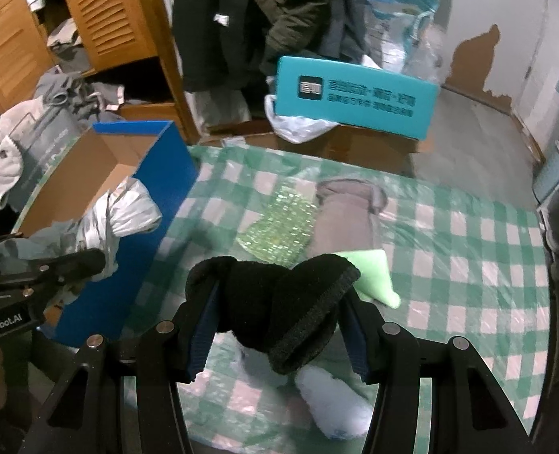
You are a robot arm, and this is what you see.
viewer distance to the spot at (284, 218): 12.5 in
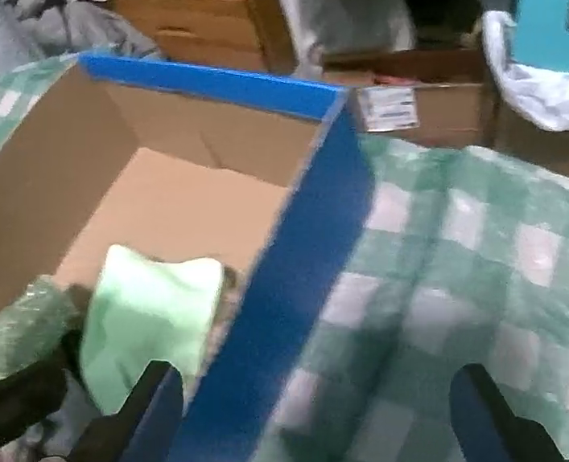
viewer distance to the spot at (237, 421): 9.2 in
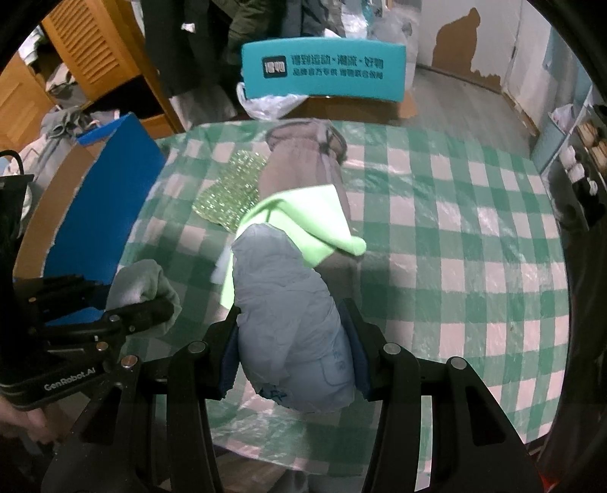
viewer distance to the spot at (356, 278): 8.0 in
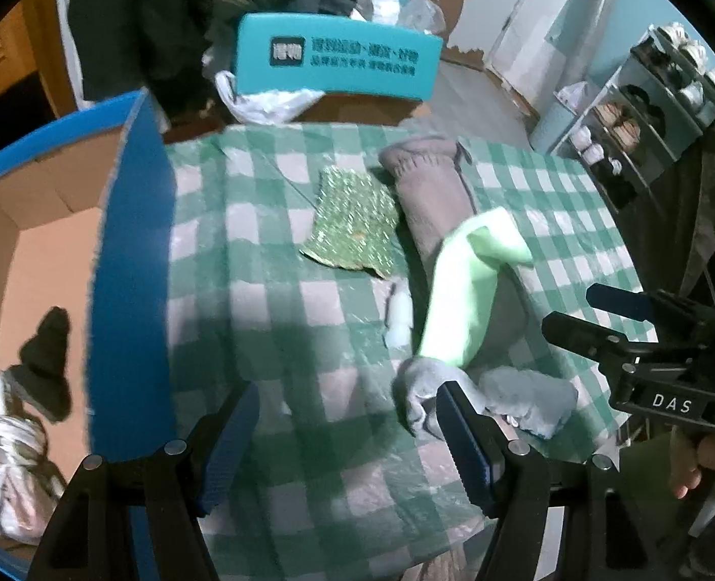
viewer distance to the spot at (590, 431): 8.9 in
